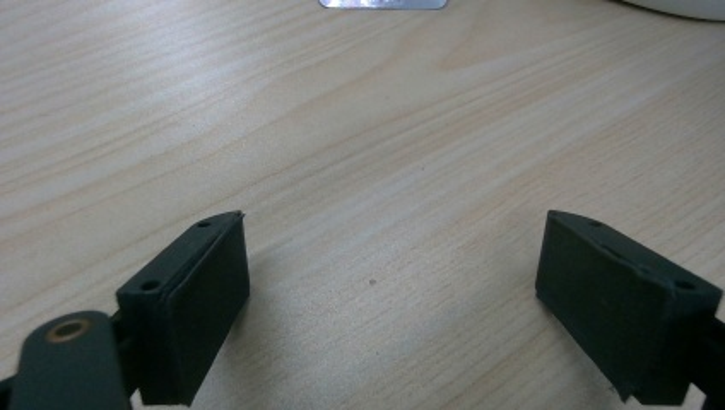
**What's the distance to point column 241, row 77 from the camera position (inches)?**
5.8

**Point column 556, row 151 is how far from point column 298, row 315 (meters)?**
0.104

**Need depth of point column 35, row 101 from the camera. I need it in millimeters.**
140

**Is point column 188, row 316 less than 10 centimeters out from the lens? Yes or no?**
Yes

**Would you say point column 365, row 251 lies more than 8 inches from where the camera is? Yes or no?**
No

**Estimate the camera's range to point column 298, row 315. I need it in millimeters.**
104

